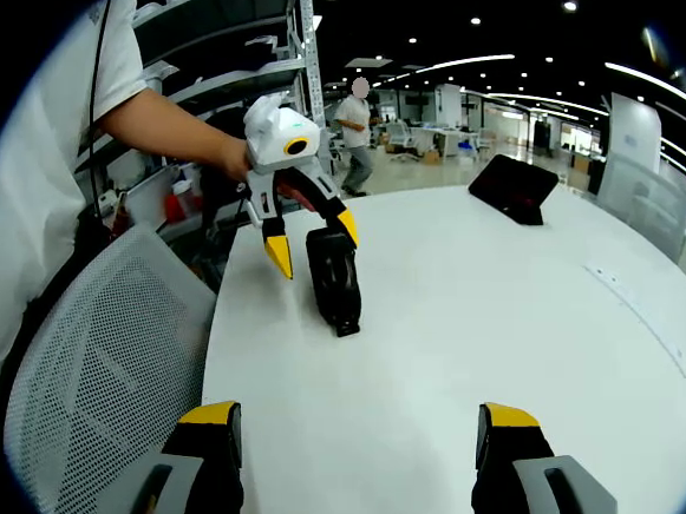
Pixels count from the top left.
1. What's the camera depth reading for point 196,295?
Maybe 312 mm.
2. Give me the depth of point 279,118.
It's 224 mm away.
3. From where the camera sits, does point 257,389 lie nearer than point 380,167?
Yes
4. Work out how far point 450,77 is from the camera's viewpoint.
Approximately 3989 mm.
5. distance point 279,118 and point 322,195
108 mm or so.
